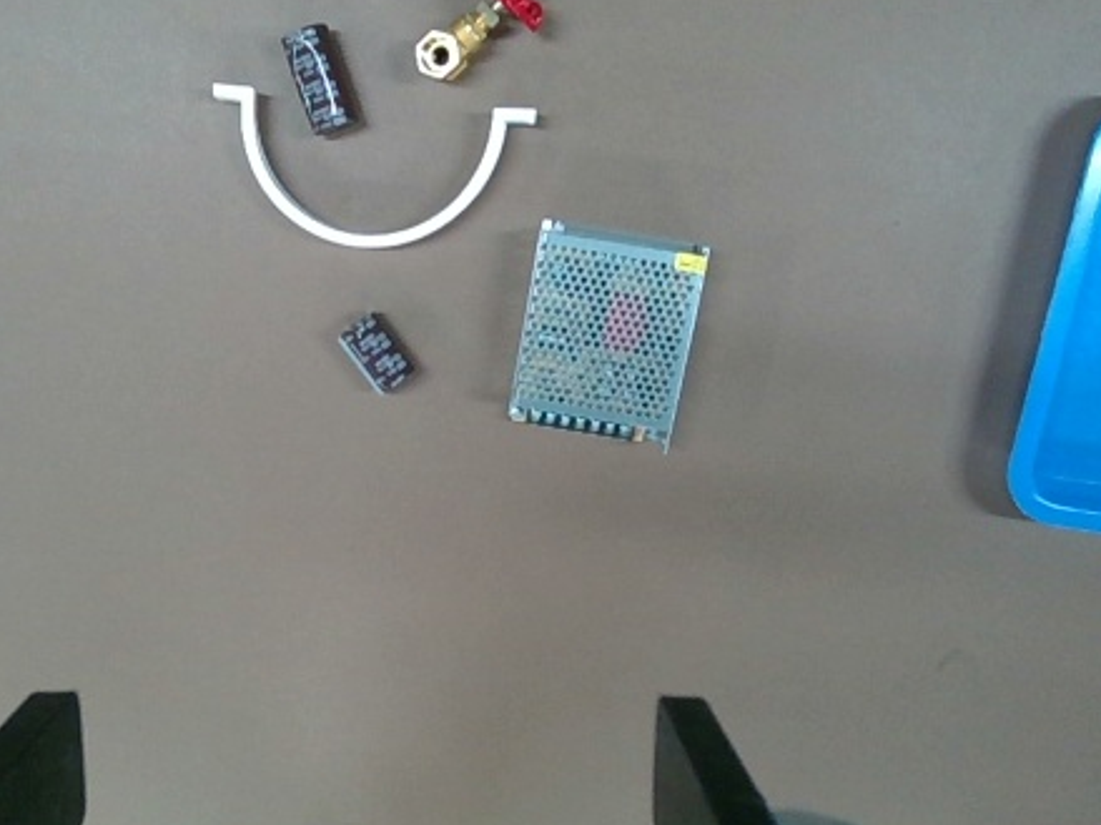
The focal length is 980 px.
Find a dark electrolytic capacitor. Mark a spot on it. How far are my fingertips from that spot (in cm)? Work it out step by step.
Where the fingertips would meet: at (368, 749), depth ≈ 16.4 cm
Dark electrolytic capacitor: at (312, 51), depth ≈ 58.3 cm
Ahead = object depth − fingertip depth = 58.3 − 16.4 = 41.9 cm
Right of the fingertips ≈ -6.0 cm
Down from the fingertips ≈ -26.1 cm
Distance = √(ahead² + right² + down²) = √(41.9² + (-6.0)² + (-26.1)²) = 49.7 cm
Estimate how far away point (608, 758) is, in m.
0.685
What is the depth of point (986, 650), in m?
0.649
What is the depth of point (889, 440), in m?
0.626
